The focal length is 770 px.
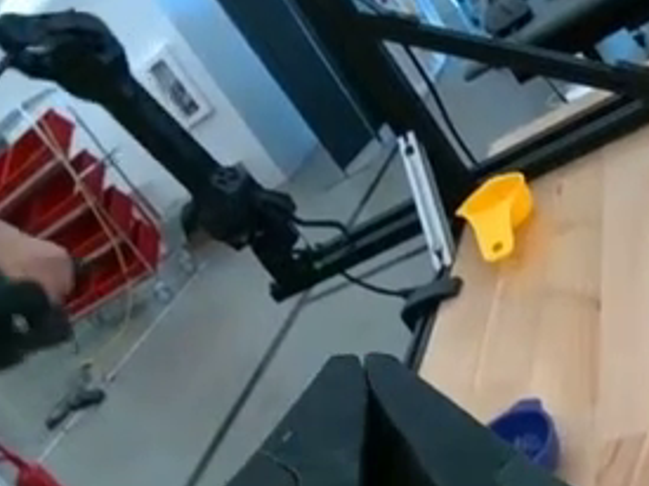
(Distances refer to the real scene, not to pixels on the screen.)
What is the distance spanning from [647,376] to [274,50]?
481.0cm

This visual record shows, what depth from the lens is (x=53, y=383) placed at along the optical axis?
4.61m

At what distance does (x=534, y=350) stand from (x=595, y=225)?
0.15m

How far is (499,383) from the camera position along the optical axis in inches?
20.77

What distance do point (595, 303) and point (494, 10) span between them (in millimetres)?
765

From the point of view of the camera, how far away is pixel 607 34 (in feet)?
3.35

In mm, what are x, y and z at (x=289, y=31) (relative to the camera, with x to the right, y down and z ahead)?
(-236, -1372, 5010)

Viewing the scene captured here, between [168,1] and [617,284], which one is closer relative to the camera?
[617,284]

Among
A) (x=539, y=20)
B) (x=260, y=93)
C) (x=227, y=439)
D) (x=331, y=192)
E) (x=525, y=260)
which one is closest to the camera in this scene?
(x=525, y=260)

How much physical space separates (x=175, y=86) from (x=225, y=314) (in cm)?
201.6

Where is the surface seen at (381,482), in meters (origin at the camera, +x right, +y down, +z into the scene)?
(0.007, 0.028, 0.090)

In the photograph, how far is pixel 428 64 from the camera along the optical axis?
86.1 centimetres

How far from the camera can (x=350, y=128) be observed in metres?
5.17

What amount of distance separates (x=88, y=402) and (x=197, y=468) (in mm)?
1739

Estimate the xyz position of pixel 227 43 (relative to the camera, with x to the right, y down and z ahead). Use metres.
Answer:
(-0.691, -1.410, 5.439)

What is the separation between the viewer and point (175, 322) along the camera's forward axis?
4.76 m

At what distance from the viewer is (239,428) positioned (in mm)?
2902

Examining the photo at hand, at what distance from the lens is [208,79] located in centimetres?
548.7

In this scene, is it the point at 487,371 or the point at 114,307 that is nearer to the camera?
the point at 487,371

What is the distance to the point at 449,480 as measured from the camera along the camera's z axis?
2.73 inches

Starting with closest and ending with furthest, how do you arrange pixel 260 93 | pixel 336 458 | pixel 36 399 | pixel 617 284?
pixel 336 458 → pixel 617 284 → pixel 36 399 → pixel 260 93

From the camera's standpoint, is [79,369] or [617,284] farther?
[79,369]

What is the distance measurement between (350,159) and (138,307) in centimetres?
177.4
